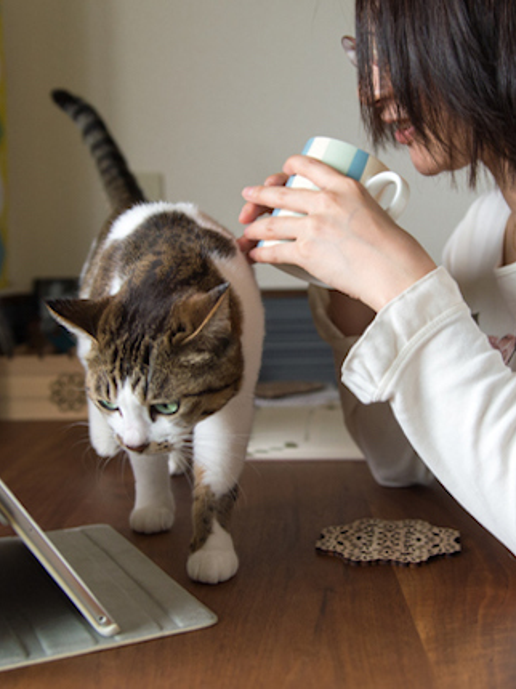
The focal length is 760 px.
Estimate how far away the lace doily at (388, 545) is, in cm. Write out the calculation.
Endpoints: (315, 541), (461, 546)
Real size ≈ 14.6 cm
Size in the image = √((461 - 315)² + (546 - 541)²) = 146 px
Depth = focal length × real size / size in the image = 760 × 14.6 / 146 = 76.0 cm
